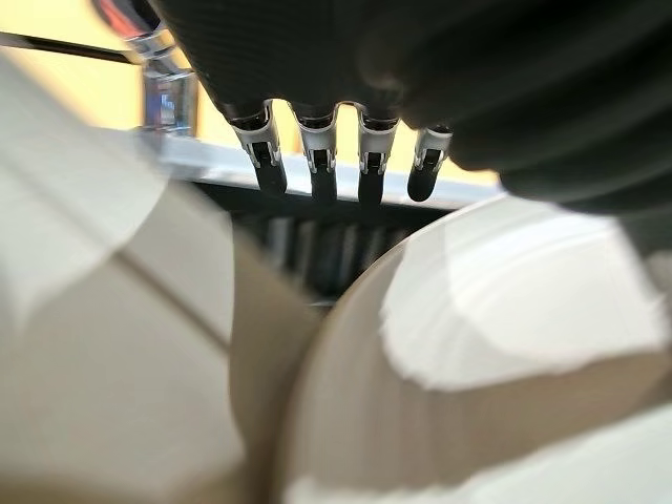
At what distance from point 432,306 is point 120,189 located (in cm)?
9.3

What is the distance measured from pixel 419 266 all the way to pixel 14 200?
98 millimetres

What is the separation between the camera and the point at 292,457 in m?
0.07

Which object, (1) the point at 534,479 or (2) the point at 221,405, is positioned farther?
(1) the point at 534,479

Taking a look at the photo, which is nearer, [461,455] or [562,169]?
[562,169]

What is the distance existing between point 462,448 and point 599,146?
0.279 feet

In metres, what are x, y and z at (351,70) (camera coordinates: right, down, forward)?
(0.002, -0.039, 0.064)

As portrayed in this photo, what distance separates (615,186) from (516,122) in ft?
0.08

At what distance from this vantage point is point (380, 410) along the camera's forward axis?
0.313 feet

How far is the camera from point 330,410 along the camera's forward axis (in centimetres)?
8.1

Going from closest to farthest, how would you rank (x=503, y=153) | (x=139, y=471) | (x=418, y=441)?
(x=139, y=471) → (x=503, y=153) → (x=418, y=441)

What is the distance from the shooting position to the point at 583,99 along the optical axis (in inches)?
2.12

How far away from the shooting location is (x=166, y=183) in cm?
10.8

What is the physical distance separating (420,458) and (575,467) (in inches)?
1.93

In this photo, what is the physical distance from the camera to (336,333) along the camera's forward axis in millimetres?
99

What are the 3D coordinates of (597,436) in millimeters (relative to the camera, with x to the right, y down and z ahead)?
(80, 52, 102)

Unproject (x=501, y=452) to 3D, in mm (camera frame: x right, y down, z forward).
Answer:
(48, 54, 99)

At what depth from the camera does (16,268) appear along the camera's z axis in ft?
0.20

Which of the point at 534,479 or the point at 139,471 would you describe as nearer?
the point at 139,471

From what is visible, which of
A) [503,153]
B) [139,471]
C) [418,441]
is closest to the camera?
[139,471]

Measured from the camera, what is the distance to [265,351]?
0.274 ft

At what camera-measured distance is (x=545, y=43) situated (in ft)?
0.14
